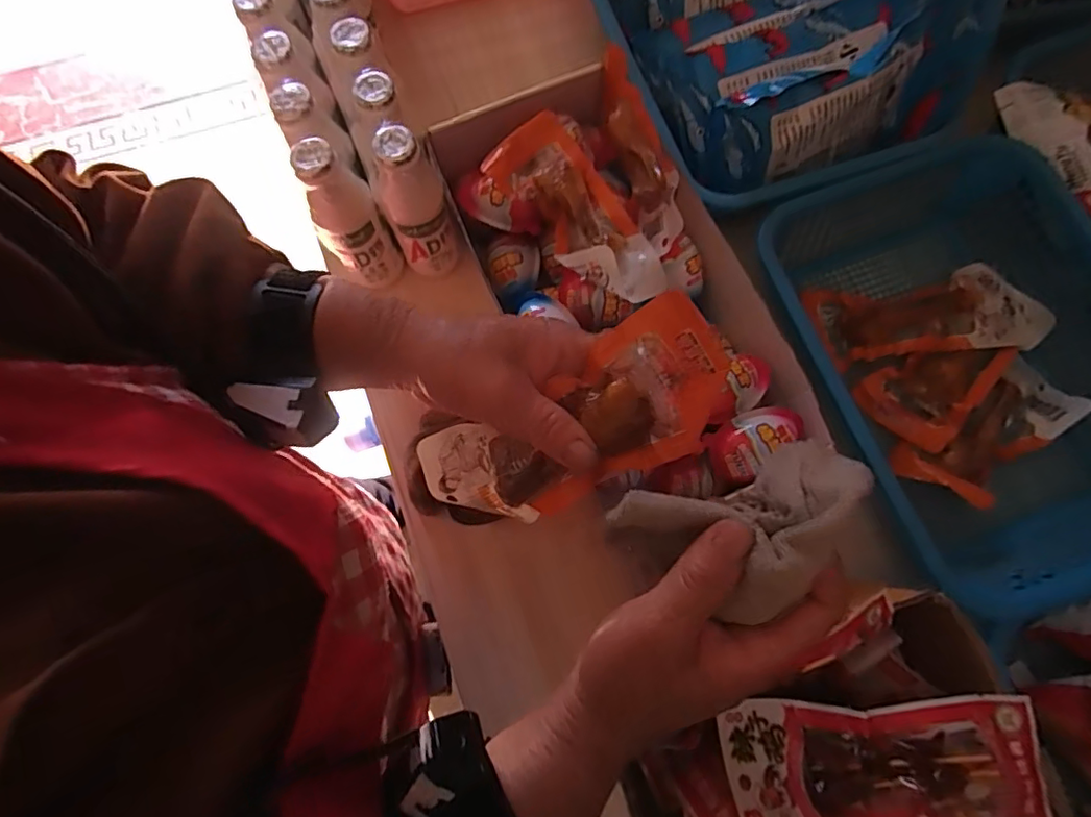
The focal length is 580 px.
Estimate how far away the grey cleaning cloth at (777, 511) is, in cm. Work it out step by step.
Edge pixels: (621, 551), (873, 477)
Real span ≈ 11.3 cm
Span in pixels = √((873 − 621)² + (551 − 477)²) = 263 px
Distance from the camera = focal length × real span ÷ span in pixels = 580 × 11.3 ÷ 263 = 24.9 cm
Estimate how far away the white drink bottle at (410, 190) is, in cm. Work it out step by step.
Edge pixels: (388, 124), (438, 276)
Real span ≈ 12.8 cm
Span in pixels = √((438 − 388)² + (276 − 124)²) = 160 px
Distance from the camera = focal length × real span ÷ span in pixels = 580 × 12.8 ÷ 160 = 46.4 cm
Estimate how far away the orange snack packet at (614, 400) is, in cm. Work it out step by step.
Edge pixels: (434, 502), (724, 347)
Real span ≈ 17.9 cm
Span in pixels = √((724 − 434)² + (502 − 347)²) = 329 px
Distance from the camera = focal length × real span ÷ span in pixels = 580 × 17.9 ÷ 329 = 31.6 cm
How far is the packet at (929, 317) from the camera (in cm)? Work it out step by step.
Edge pixels: (816, 330), (1042, 304)
Real span ≈ 19.6 cm
Span in pixels = √((1042 − 816)² + (330 − 304)²) = 227 px
Distance from the camera = focal length × real span ÷ span in pixels = 580 × 19.6 ÷ 227 = 50.1 cm
